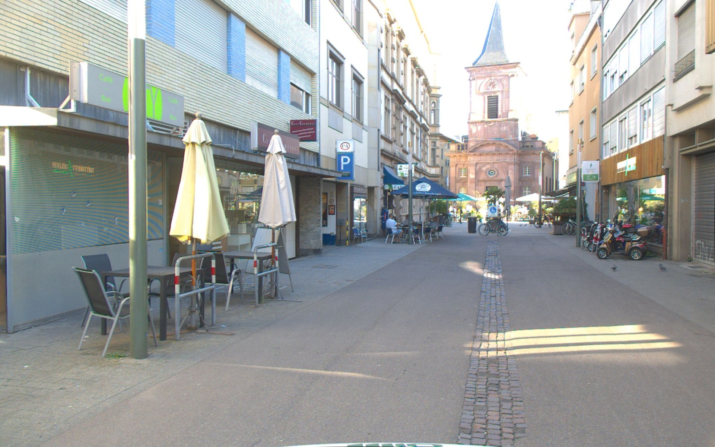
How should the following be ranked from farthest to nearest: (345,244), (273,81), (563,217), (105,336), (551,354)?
(563,217)
(345,244)
(273,81)
(105,336)
(551,354)

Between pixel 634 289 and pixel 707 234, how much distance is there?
6.75 meters

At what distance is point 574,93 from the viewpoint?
135 feet

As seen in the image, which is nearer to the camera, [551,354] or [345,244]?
[551,354]

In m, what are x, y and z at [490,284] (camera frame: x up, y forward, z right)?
(-1.40, 13.64, 2.88)

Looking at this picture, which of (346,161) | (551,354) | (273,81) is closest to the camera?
(551,354)

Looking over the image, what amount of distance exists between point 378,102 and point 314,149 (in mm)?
10481

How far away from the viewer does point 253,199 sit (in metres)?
16.6

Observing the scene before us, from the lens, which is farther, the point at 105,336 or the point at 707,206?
the point at 707,206

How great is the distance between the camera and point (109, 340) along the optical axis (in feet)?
23.3

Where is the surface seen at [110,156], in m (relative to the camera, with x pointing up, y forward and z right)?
(0.96, 9.58, -4.02)

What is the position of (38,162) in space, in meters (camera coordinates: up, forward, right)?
(0.70, 7.82, -4.22)

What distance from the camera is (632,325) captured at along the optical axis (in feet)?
27.9

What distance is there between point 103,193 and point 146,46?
3.70 metres

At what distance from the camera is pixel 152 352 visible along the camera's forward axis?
656 cm

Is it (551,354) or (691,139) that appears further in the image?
(691,139)

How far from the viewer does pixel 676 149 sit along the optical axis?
1863 centimetres

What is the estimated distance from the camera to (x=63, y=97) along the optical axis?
8450 millimetres

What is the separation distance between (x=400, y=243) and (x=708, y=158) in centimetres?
1371

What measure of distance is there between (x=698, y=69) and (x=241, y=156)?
11719 millimetres

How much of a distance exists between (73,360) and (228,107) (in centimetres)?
818

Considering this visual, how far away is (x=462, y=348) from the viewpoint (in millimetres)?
7032

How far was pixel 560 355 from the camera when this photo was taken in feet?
21.9
